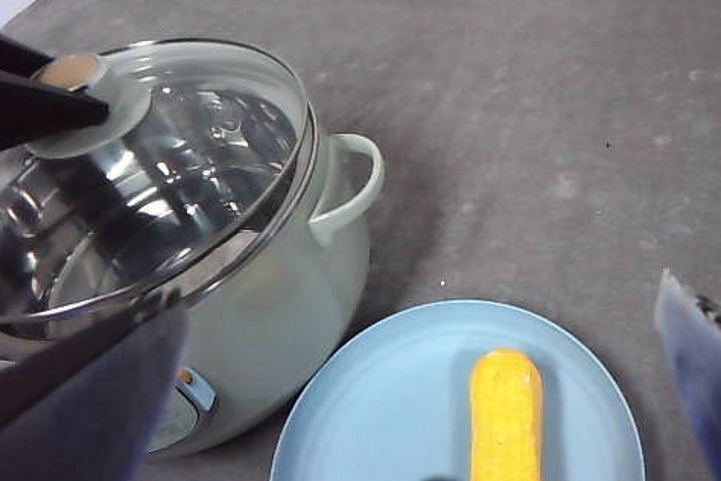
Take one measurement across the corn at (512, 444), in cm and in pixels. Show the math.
Real size ≈ 3.5 cm
Edge pixels: (471, 445), (540, 444)
Size in pixels = √((540 − 471)² + (445 − 444)²) = 69 px
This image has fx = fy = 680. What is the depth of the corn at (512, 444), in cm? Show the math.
Distance = focal length × real size ÷ size in pixels = 680 × 3.5 ÷ 69 = 34.5 cm
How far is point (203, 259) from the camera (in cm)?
33.9
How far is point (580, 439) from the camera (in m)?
0.380
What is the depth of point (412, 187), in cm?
55.1
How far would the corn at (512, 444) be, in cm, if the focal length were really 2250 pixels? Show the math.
Distance = focal length × real size ÷ size in pixels = 2250 × 3.5 ÷ 69 = 114.1 cm
